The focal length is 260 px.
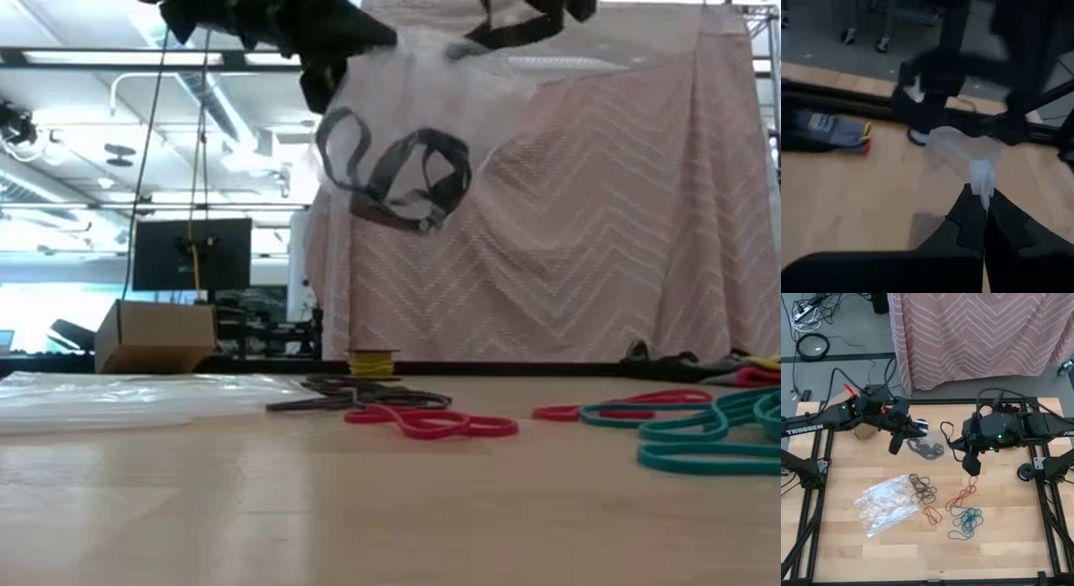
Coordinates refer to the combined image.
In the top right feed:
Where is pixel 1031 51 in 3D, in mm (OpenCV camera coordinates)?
(67, -61, 161)

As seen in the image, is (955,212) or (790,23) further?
(790,23)

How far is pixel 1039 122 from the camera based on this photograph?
743mm

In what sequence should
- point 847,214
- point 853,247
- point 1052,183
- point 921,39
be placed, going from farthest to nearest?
point 921,39 → point 1052,183 → point 847,214 → point 853,247

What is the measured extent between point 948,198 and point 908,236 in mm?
107

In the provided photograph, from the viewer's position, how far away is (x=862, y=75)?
2248 mm

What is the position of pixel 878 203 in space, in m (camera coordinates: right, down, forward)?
(-0.079, 0.096, 0.450)

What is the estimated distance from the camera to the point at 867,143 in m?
0.53

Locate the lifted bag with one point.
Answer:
(979,174)

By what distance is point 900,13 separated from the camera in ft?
8.42

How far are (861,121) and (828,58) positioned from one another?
1990 mm

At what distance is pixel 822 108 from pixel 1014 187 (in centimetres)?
43.8

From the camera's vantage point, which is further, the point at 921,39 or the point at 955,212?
the point at 921,39

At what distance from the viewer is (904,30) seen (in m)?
3.18

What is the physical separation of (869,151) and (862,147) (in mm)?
19

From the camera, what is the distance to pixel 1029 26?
0.16m

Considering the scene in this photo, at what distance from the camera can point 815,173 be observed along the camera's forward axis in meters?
0.47

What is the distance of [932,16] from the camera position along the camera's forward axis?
265.6 cm
